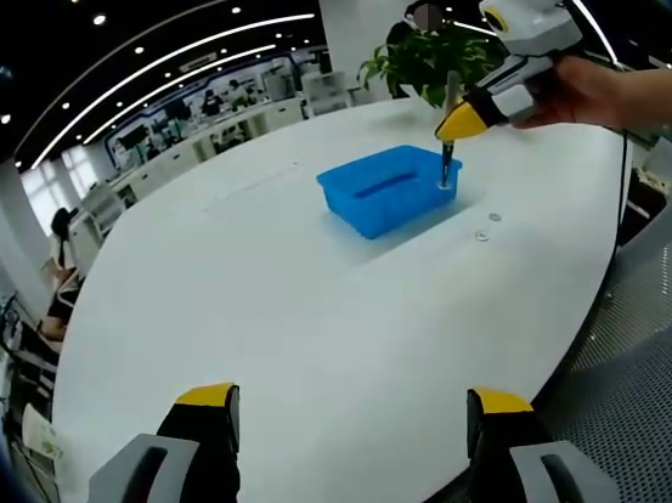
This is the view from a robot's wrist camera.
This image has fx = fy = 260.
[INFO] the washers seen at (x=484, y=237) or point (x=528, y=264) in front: Point (x=528, y=264).
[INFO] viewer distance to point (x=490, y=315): 18.7 cm.
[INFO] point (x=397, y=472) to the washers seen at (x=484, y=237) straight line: 25.2 cm.
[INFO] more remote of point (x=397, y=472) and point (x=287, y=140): Point (x=287, y=140).
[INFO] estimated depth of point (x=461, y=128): 18.3 cm.
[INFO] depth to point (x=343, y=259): 28.2 cm.
